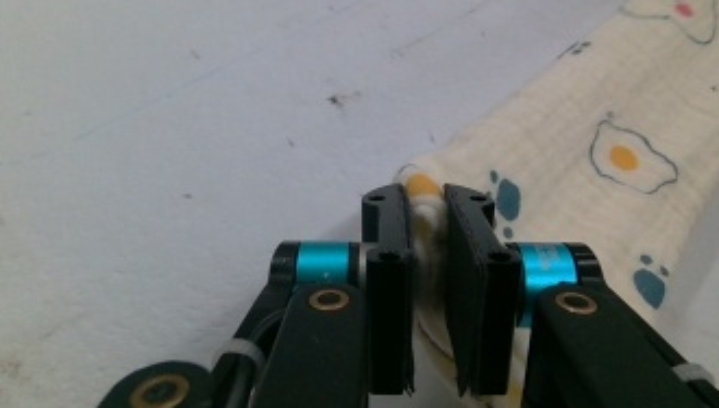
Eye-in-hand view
From the viewpoint of this photo, the spot at pixel (406, 278) is 8 cm away.
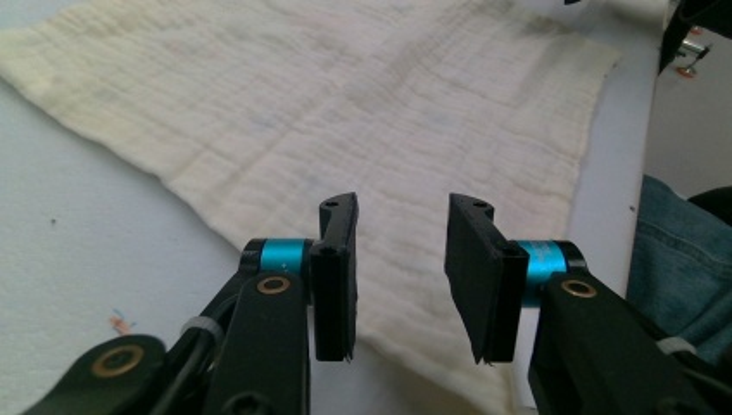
From the viewpoint of this photo, the spot at pixel (570, 104) is 24 cm away.
